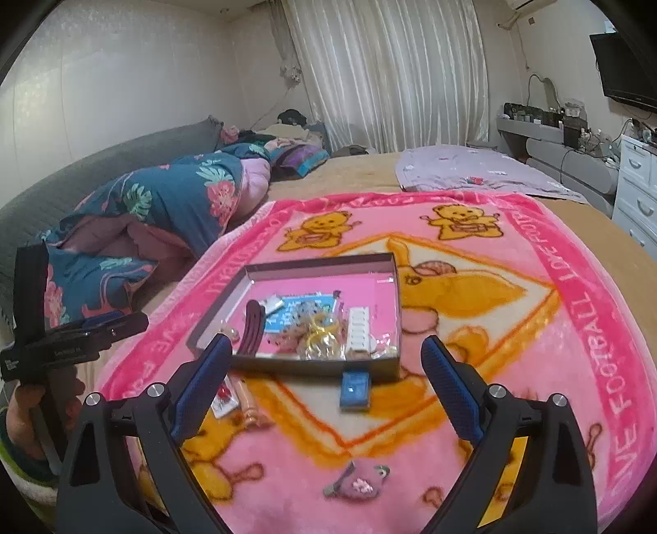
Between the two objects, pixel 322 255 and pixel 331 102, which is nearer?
pixel 322 255

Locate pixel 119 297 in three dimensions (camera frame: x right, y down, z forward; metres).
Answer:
(-0.485, 0.065, 0.442)

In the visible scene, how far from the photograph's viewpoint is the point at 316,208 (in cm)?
78.2

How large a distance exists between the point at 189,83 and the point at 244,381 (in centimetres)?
259.5

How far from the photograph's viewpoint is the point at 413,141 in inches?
92.91

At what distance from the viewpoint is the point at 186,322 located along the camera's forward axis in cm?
44.0

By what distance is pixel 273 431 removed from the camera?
23.0 centimetres

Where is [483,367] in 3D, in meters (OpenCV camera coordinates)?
(0.187, 0.115, 0.241)

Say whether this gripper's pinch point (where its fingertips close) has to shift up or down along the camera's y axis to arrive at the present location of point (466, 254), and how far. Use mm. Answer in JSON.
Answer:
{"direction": "up", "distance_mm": 67}

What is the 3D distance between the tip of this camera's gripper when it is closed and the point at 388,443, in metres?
0.161

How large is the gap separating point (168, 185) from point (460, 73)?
2896 mm

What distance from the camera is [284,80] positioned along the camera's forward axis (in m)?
2.264

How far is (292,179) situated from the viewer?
1.338m

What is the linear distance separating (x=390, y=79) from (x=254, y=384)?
111.96 inches

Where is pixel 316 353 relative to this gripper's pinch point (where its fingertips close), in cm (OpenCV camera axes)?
(-1.2, 6.0, 15.0)

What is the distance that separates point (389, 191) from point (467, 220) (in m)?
0.369

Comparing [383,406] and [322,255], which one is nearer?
[383,406]

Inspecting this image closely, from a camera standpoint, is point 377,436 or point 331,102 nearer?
point 377,436

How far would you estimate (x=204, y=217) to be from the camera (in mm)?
620

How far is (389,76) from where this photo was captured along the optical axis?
1.992 metres

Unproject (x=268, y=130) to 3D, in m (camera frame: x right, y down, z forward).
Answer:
(-0.568, -1.379, 2.175)

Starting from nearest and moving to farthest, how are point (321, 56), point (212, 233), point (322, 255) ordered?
point (322, 255) → point (212, 233) → point (321, 56)

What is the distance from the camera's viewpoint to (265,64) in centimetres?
216.2

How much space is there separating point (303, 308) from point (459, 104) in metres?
2.866

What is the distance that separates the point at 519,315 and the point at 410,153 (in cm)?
142.7

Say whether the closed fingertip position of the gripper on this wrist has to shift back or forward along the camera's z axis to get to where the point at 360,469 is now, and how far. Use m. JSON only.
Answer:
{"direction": "forward", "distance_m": 0.027}

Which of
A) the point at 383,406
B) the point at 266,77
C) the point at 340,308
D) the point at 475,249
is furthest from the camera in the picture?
the point at 266,77
